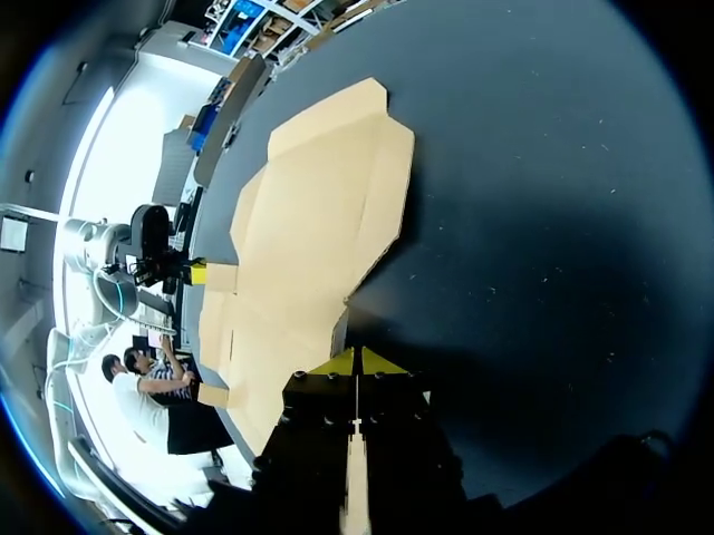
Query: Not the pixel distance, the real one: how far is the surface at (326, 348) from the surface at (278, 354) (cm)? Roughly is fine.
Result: Estimated: 7 cm.
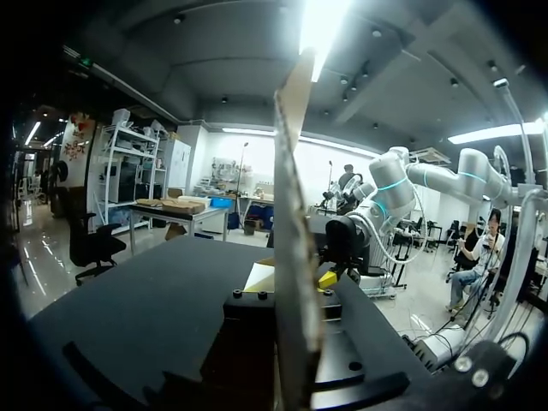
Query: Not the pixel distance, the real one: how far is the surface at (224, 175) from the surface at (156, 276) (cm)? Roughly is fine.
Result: Estimated: 461 cm.
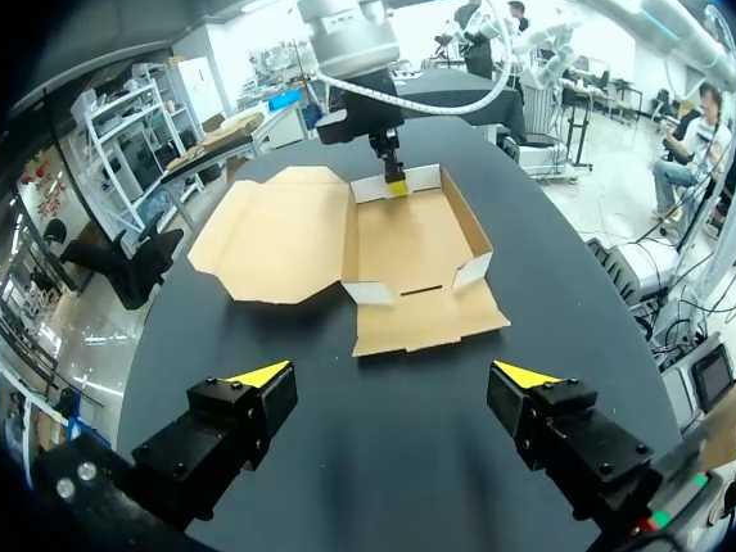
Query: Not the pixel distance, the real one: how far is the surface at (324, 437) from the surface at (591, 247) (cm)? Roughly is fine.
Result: Estimated: 147 cm.
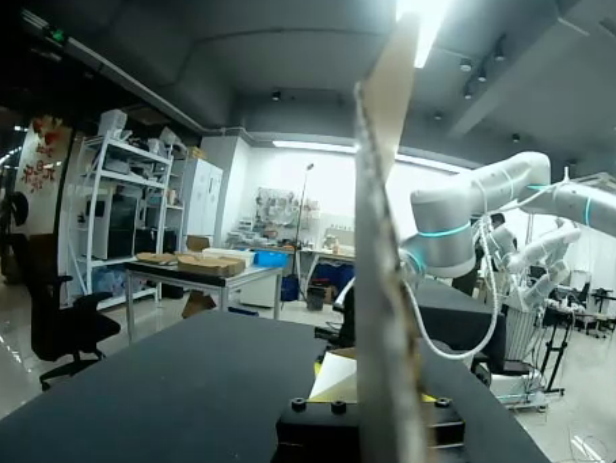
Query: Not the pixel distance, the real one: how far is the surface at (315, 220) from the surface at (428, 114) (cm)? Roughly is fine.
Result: Estimated: 261 cm.
